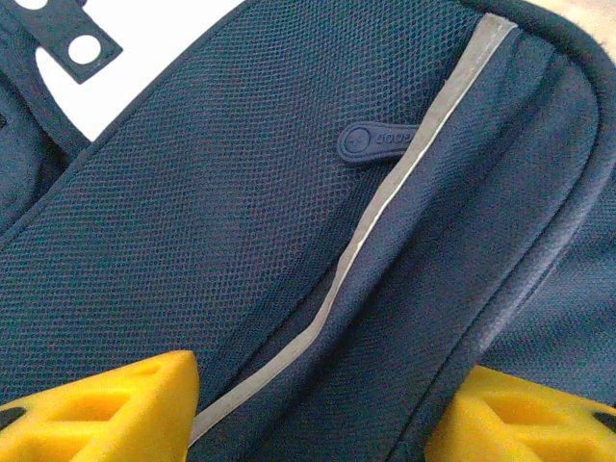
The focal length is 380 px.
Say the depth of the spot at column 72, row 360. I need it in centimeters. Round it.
12 cm.

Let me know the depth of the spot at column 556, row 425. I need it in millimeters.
60 mm.

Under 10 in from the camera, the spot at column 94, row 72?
Yep.

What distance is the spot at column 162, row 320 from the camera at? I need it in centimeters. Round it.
12 cm.

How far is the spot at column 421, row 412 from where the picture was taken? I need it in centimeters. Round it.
8 cm.

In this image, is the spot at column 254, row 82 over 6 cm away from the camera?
Yep.

